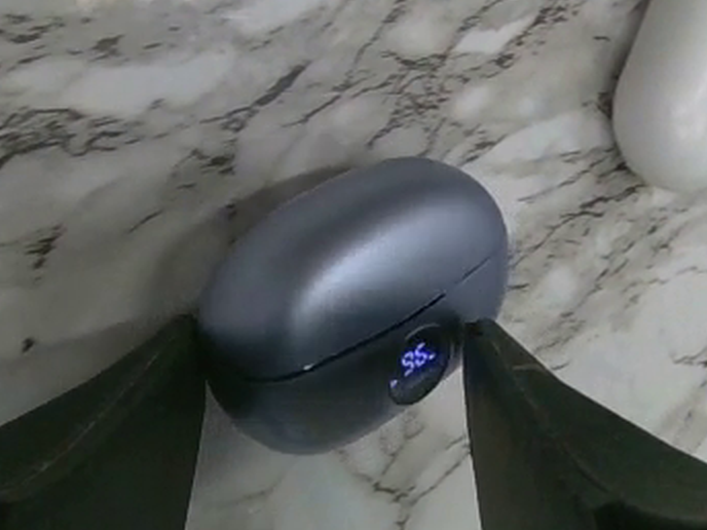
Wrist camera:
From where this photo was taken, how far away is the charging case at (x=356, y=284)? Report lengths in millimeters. 130 mm
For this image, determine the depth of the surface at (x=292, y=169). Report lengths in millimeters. 158 mm
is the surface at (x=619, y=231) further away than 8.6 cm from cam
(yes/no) yes
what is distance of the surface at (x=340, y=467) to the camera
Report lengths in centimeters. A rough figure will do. 18 cm
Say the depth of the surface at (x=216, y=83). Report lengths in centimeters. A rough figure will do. 15 cm
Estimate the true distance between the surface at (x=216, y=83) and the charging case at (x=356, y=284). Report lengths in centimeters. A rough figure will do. 5 cm
